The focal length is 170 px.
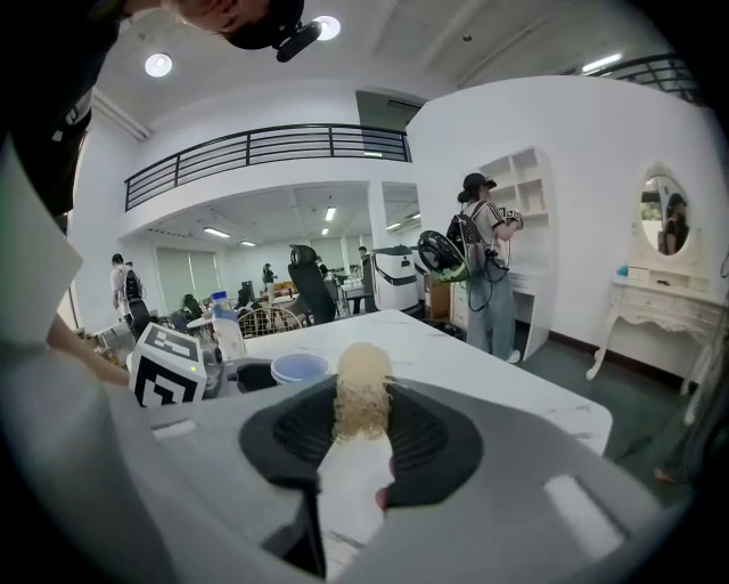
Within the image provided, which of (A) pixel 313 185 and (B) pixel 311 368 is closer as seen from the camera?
(B) pixel 311 368

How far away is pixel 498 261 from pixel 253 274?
6183 mm

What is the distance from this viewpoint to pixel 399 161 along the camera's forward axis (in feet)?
9.278

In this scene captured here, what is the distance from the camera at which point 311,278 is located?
1.259 metres

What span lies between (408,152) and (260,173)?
2900 mm

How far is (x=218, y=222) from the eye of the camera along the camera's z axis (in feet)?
11.140

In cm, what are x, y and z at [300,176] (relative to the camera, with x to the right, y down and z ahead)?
(-107.8, -190.0, 239.9)

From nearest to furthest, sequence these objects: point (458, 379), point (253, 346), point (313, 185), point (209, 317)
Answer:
1. point (458, 379)
2. point (253, 346)
3. point (209, 317)
4. point (313, 185)

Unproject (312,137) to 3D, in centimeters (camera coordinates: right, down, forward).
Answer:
(-98.5, -285.8, 245.9)

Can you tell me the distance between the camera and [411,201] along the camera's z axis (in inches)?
177.75

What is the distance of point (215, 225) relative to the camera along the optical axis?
136.94 inches

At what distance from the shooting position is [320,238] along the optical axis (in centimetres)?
558.9

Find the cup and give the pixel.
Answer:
(300, 368)

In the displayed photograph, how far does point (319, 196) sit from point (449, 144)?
2825mm

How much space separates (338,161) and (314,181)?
0.580m

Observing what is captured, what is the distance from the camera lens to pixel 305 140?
7.996ft

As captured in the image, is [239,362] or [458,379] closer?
[239,362]

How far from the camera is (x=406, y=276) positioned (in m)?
2.201
